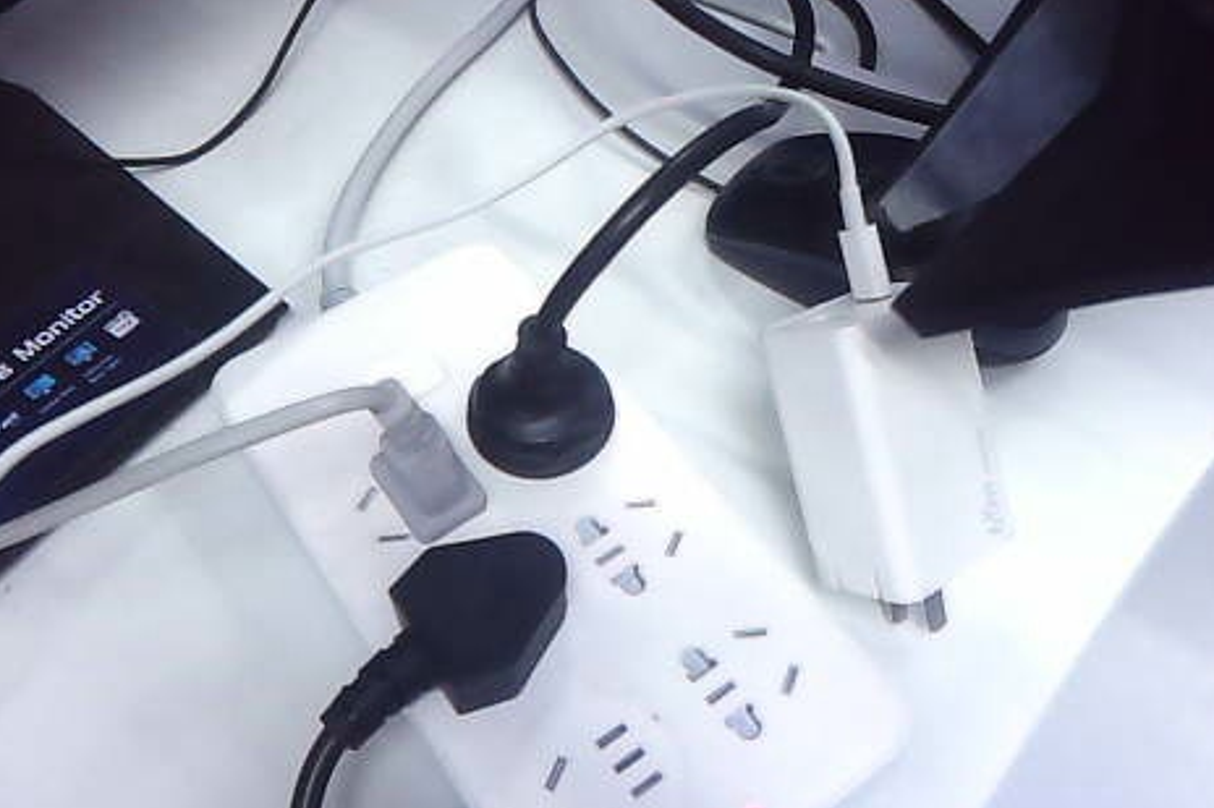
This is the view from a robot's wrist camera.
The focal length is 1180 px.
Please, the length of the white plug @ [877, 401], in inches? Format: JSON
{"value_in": 3.4}
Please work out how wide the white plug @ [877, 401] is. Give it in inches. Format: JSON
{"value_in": 1.9}
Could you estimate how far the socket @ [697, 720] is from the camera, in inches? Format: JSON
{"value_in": 10.2}
